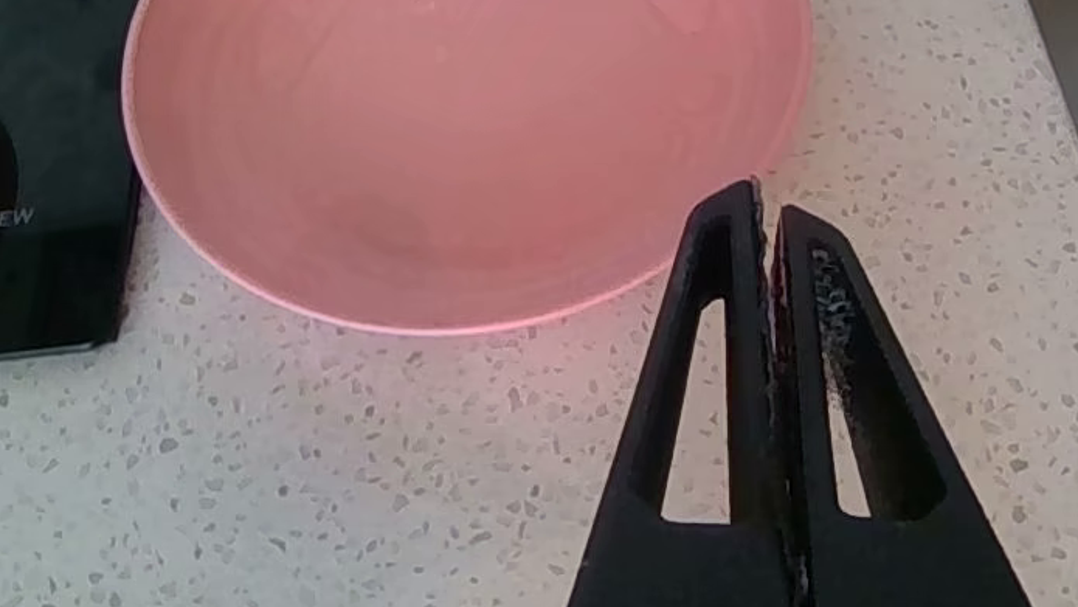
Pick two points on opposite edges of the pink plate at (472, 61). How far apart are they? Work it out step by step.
Real size ≈ 20.2 cm
Edges: (126, 119), (806, 6)
Apparent size = √((806 − 126)² + (119 − 6)²) = 689 px
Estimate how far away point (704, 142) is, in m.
0.304
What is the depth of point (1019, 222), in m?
0.300
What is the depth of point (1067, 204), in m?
0.303
